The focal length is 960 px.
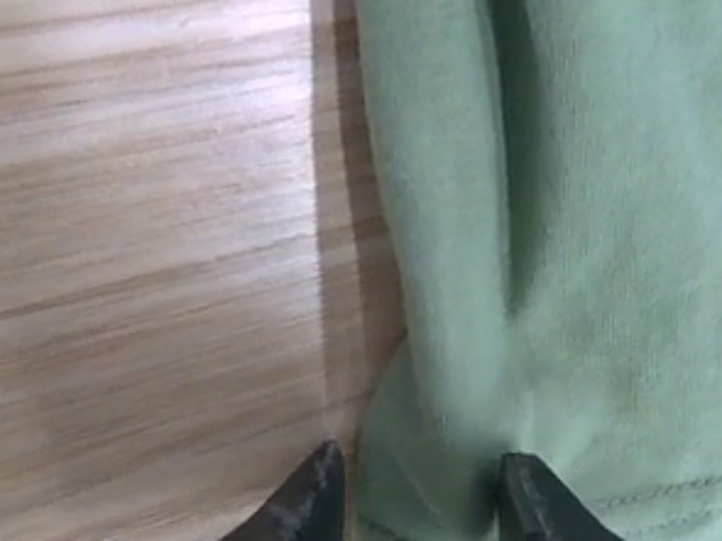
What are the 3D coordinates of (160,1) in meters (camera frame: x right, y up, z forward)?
(-0.025, 0.033, 0.125)

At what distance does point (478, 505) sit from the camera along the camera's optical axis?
5.82 inches

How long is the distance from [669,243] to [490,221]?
32 mm

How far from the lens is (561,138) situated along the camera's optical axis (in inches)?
5.49

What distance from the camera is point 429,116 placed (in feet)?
0.44

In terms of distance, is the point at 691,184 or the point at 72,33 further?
the point at 691,184

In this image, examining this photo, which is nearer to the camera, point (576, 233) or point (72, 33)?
point (72, 33)

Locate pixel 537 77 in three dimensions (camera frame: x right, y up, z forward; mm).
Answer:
(25, 27, 138)

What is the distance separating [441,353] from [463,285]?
1.1cm

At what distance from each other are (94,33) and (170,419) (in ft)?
0.17

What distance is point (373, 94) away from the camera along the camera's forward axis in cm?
13.5

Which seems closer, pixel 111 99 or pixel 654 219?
pixel 111 99

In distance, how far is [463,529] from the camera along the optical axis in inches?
5.85

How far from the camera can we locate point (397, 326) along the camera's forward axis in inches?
5.95

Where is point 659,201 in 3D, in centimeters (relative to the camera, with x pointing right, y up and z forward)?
(4.7, 1.1, 14.9)

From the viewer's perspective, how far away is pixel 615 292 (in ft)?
0.49

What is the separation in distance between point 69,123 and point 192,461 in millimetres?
50

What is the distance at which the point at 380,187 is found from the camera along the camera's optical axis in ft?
0.46

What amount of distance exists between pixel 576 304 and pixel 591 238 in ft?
0.04

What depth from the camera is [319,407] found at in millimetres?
148

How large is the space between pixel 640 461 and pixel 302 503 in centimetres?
7.0
